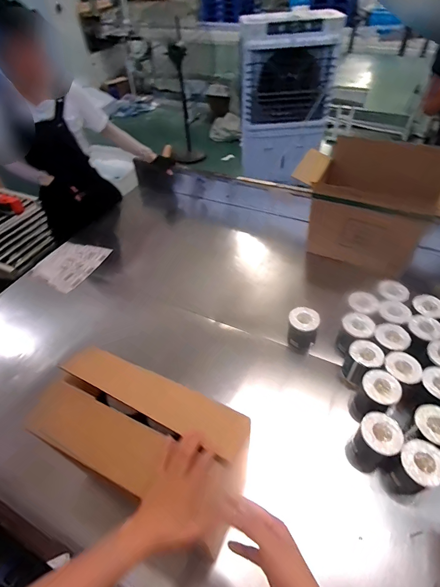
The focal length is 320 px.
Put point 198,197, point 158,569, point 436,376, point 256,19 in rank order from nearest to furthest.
point 436,376, point 158,569, point 198,197, point 256,19

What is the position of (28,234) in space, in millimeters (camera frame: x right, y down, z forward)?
(-1177, -361, 1965)

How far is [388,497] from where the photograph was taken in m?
0.787

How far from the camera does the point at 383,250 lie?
43.82 inches

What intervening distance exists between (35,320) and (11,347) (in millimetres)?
129

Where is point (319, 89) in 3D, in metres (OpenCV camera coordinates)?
(0.703, -1.444, 2.254)

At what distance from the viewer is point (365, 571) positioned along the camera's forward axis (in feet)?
2.365

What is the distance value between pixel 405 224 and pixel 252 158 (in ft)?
5.885

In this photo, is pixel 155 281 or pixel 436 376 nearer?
pixel 436 376

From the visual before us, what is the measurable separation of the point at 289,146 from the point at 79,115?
5.421 feet

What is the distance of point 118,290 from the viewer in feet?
6.117

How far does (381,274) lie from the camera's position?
1.141 metres

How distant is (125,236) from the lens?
1.921 meters

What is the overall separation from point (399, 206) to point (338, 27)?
1.706 metres

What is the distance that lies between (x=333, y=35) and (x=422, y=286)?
1646 mm

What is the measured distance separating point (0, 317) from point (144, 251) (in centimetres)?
85.4

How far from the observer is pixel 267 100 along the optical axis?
230.1 cm

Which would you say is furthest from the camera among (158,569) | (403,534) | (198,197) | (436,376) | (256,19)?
(256,19)

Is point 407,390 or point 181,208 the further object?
point 181,208

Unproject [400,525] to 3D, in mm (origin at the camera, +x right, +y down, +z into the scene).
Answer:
(417, 536, 738)

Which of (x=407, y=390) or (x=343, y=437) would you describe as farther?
(x=343, y=437)

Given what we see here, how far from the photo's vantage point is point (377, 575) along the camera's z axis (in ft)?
2.308

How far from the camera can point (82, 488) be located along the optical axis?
2.894ft
